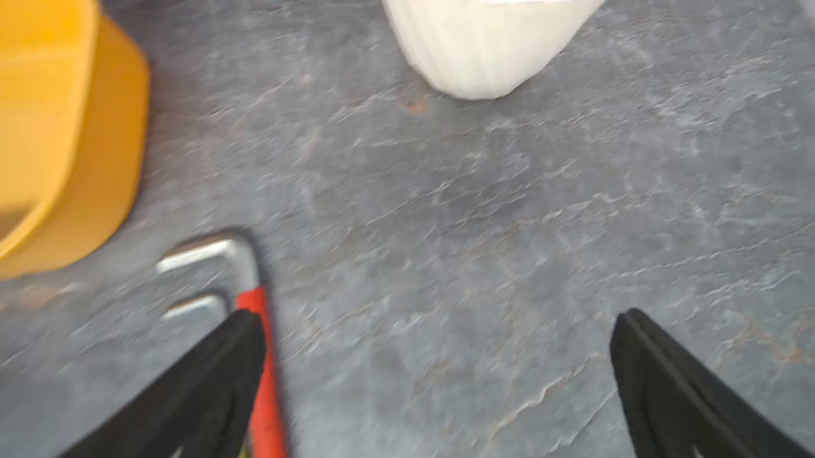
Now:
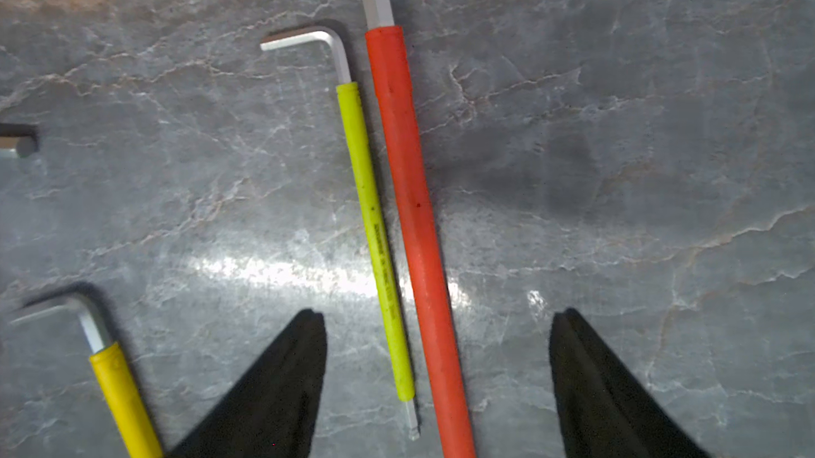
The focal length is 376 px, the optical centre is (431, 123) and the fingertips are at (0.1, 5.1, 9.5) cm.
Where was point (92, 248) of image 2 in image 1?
out of view
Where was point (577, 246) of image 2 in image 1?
[402, 446]
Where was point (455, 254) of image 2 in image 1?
out of view
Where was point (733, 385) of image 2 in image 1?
out of view
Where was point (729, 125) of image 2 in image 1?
[494, 322]
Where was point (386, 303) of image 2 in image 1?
out of view
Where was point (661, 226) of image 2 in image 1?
[462, 415]
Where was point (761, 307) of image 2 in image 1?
out of view
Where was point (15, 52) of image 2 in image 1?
out of view
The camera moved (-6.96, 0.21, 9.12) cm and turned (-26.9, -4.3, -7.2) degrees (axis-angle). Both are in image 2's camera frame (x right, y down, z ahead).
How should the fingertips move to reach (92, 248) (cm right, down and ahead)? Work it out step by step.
Match in image 1: out of view, so can't triangulate
Depth by eye: about 15.6 cm
Right of the camera: about -14.1 cm
Down from the camera: about 4.9 cm
From the fingertips = (right, down, depth) - fingertips = (-14.1, 4.9, 15.6) - (0.1, 5.1, 9.5) = (-14.2, -0.2, 6.1) cm
Would closing now pinch that exact spot? no
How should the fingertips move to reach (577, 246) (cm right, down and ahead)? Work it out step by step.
Match in image 1: (402, 446)
Lens distortion: small
With the camera's turn undone = (402, 446) rotated by (26.9, 4.3, 7.2) degrees = (412, 212)
Shift in x = 412 - 577 = -165 px
Pixels from centre = 412 - 431 = -19 px
Depth = (focal length * move right - pixels from centre * move ahead) / shift = (376 * (-6.96) - (-19) * 9.12) / (-165) = (-2616.96 - (-173.28)) / (-165) = -2443.68 / (-165) = 14.8 cm
Right of the camera: about 5.7 cm
Down from the camera: about 4.5 cm
From the fingertips = (right, down, depth) - fingertips = (5.7, 4.5, 14.8) - (0.1, 5.1, 9.5) = (5.6, -0.6, 5.3) cm
Would closing now pinch that exact spot? no
